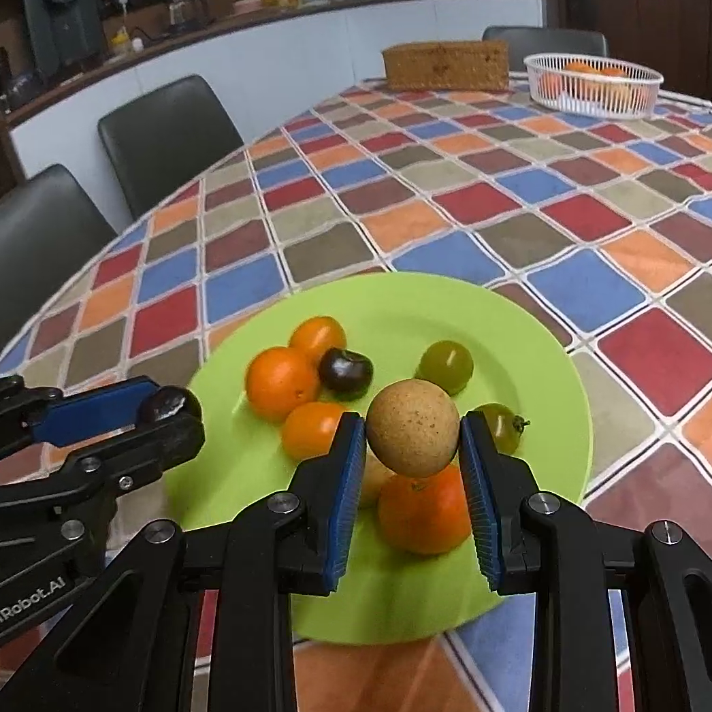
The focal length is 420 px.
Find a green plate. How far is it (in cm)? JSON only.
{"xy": [542, 386], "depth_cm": 20.3}
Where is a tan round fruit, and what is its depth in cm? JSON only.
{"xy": [413, 435], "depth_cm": 11.2}
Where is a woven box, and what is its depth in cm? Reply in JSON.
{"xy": [445, 65], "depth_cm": 72.8}
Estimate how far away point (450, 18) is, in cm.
148.4
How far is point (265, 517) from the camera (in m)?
0.073
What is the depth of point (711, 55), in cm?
143.4
